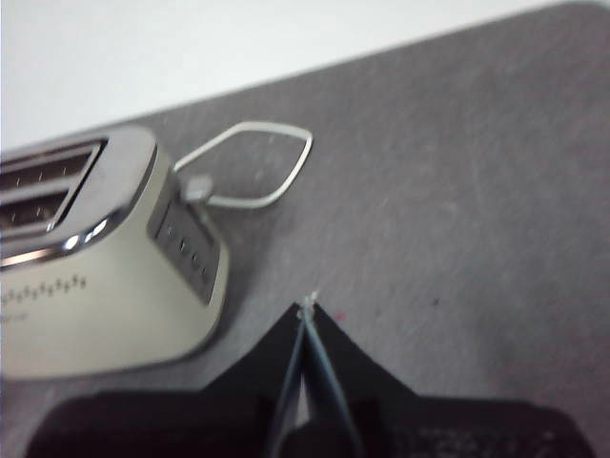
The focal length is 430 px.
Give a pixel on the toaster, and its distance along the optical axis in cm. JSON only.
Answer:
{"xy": [94, 268], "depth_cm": 29.6}

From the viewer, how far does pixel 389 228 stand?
1.505ft

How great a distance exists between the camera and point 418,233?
44.3 cm

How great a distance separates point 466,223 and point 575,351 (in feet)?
0.50

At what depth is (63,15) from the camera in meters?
0.68

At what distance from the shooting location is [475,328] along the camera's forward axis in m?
0.36

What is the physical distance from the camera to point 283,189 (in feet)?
1.79

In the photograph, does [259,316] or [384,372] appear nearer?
[384,372]

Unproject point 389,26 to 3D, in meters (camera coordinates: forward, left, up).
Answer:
(0.700, -0.125, 0.327)

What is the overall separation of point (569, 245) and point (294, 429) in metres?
0.38

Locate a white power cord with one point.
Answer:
[274,127]

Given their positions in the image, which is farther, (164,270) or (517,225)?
(517,225)

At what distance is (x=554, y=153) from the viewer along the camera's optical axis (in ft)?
1.54

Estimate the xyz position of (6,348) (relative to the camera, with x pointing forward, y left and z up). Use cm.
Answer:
(36.7, 26.2, -10.3)

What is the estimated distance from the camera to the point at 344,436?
7.8 centimetres

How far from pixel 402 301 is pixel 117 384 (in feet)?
0.92

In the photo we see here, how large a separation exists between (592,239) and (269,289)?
0.31 m

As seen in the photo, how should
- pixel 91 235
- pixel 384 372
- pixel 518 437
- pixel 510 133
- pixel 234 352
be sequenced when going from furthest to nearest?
pixel 510 133 > pixel 234 352 > pixel 91 235 > pixel 384 372 > pixel 518 437

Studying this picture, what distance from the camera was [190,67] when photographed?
2.441ft
